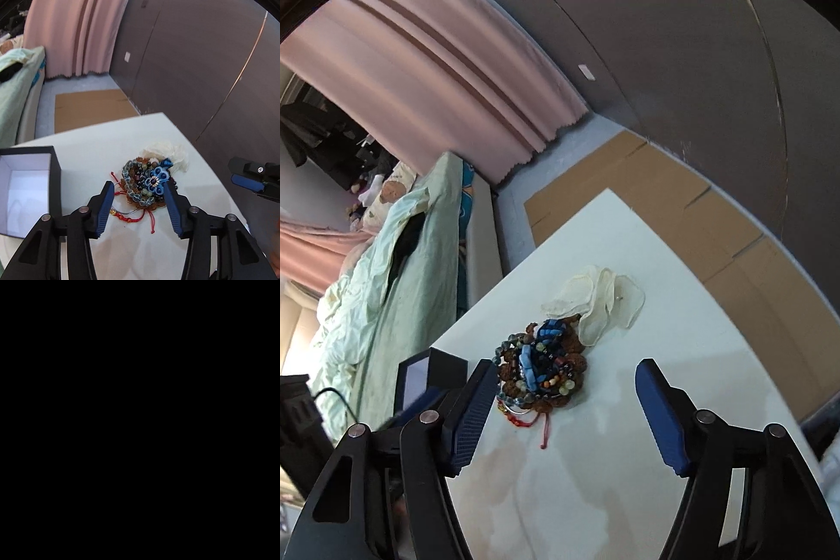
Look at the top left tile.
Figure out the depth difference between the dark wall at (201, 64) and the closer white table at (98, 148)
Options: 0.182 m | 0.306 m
0.306 m

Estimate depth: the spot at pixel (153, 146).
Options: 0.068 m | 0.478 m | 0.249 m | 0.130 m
0.249 m

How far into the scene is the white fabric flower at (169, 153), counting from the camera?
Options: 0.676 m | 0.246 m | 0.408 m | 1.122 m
0.246 m

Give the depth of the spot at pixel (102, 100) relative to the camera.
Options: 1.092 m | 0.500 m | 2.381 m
1.092 m

